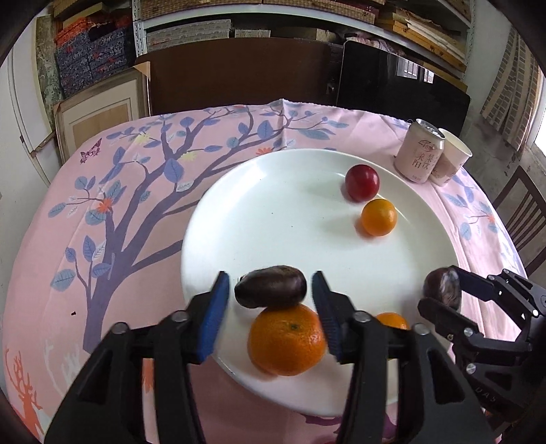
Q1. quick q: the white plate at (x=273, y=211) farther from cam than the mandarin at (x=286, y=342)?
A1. yes

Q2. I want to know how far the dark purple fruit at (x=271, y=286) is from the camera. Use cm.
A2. approximately 10.2 cm

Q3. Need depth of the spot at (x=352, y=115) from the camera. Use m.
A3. approximately 0.380 m

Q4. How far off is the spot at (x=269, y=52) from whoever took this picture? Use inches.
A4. approximately 26.5 in

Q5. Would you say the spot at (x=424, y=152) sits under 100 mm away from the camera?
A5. no

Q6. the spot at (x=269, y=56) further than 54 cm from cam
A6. yes

